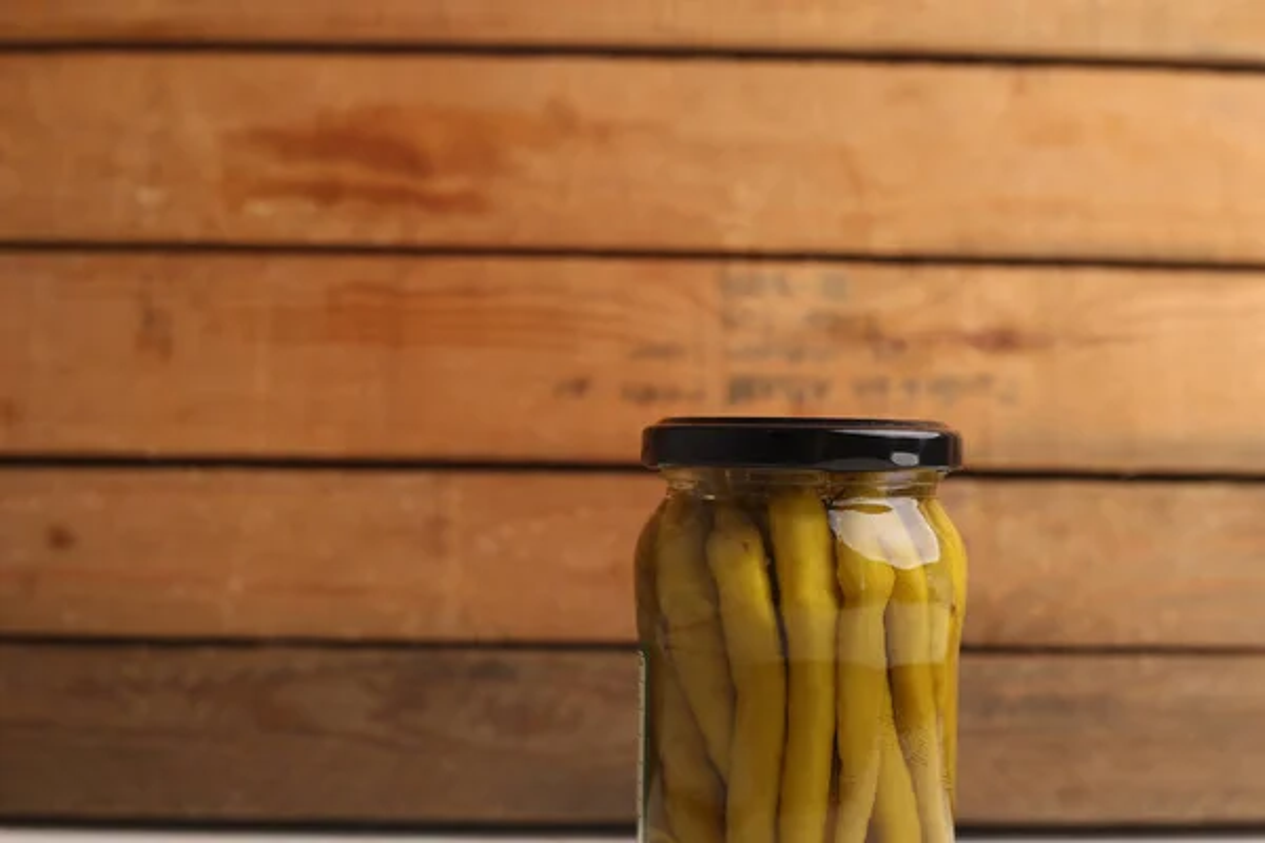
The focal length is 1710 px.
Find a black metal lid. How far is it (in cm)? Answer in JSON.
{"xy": [802, 443], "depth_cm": 35.3}
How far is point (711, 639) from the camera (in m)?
0.36
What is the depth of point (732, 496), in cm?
36.8
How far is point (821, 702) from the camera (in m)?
0.35
